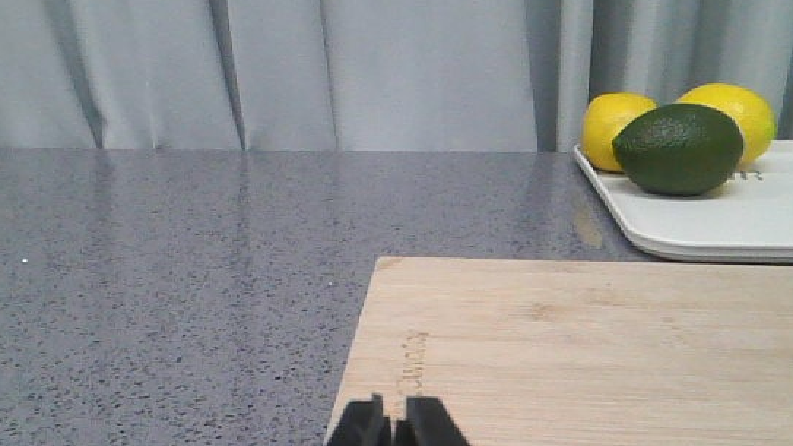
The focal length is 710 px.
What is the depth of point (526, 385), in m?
0.27
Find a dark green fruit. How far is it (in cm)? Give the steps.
Pixel: (681, 149)
Opposite edges: (659, 107), (702, 192)
Size in the image = sqrt((702 - 659)**2 + (192 - 107)**2) = 95 px
Real size ~ 6.7 cm
Depth = focal length * real size / size in the image = 710 * 6.7 / 95 = 50.1 cm
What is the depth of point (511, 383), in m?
0.27
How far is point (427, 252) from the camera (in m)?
0.44
